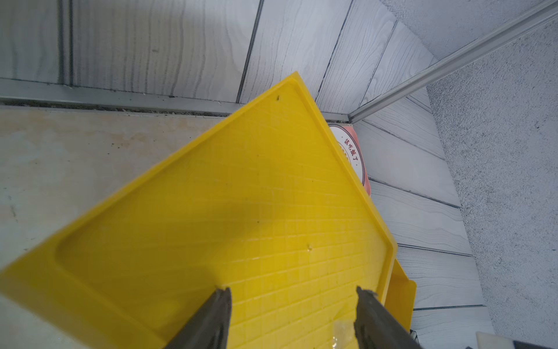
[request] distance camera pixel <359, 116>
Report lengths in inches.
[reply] Pixel <359, 116> sits about 23.9 in away.
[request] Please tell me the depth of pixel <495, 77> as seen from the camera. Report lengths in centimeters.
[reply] Approximately 44.6 cm.
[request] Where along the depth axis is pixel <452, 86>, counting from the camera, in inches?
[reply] Depth: 19.7 in.
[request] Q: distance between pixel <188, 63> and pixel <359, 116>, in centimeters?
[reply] ~50.2 cm
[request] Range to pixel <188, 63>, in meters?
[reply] That's 0.268 m.
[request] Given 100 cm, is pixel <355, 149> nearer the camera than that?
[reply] Yes
